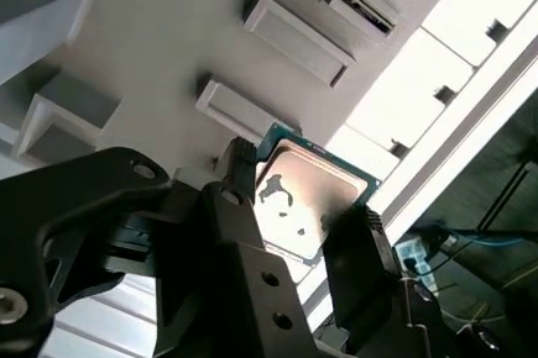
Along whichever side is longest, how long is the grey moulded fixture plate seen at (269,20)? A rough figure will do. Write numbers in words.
five centimetres

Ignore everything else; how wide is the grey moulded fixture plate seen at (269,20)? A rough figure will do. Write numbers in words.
two centimetres

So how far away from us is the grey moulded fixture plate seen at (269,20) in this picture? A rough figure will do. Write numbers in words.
twenty-three centimetres

